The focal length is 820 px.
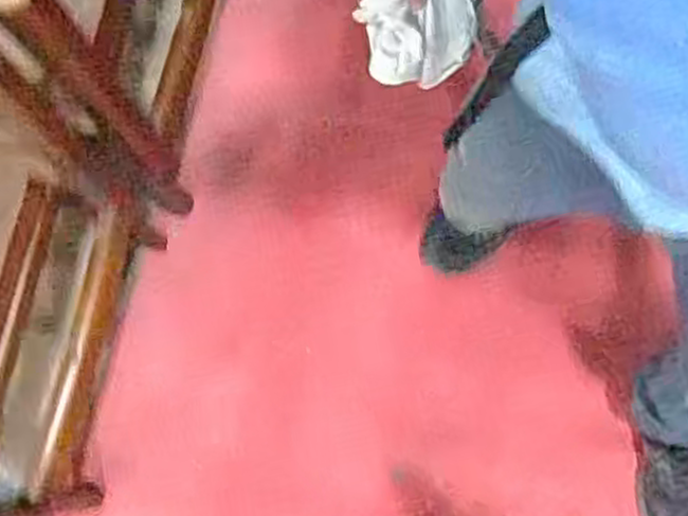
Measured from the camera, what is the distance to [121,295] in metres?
1.381

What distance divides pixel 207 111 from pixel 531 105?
34.89 inches

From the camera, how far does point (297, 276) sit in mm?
1506

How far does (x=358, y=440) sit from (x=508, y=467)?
0.268 meters

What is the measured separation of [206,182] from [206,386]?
0.357 meters

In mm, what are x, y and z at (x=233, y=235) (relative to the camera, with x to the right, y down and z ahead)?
(-198, -41, 1462)

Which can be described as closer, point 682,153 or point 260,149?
point 682,153

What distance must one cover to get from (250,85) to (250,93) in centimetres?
1.7

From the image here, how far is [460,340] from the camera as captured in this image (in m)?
1.541

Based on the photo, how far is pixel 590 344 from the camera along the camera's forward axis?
4.643ft

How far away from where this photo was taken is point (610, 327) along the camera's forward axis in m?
1.401

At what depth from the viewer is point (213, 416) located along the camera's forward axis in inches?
56.72

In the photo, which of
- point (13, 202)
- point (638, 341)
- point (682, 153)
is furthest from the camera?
point (638, 341)

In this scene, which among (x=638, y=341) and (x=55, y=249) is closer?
(x=55, y=249)

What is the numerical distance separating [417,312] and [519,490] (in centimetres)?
35.4

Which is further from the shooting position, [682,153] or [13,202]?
[13,202]

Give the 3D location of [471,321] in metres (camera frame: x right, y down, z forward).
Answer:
(0.237, 0.117, 1.540)

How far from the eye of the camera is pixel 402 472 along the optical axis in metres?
1.474

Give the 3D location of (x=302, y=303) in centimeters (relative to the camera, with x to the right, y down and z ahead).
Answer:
(-7.7, 8.2, 151.2)

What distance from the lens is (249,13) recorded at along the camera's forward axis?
57.41 inches

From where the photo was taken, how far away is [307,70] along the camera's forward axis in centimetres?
147.9

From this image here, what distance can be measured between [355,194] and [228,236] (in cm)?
24.7

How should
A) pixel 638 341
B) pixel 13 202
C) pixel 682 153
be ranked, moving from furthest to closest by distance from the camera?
pixel 638 341 > pixel 13 202 > pixel 682 153
